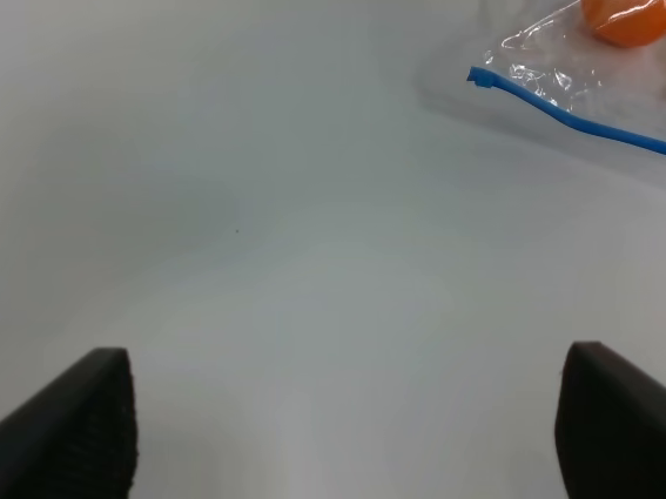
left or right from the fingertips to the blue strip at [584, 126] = Right.
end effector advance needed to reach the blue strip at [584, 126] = 28.2 centimeters.
